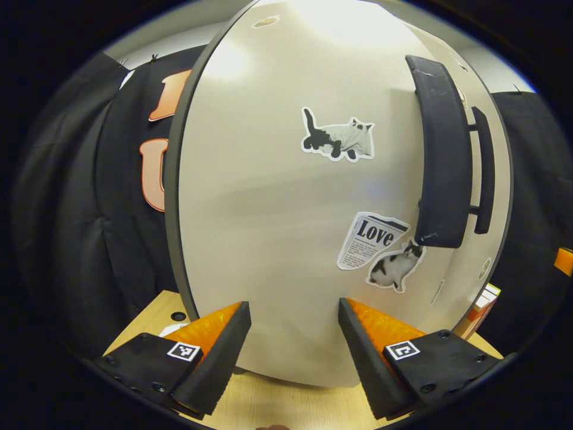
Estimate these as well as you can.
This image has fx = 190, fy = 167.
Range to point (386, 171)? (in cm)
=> 12.8 centimeters
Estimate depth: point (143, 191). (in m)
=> 0.595 meters
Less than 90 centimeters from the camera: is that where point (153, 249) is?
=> yes
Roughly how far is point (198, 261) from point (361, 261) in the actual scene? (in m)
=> 0.141 meters
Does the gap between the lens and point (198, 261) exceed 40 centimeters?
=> no
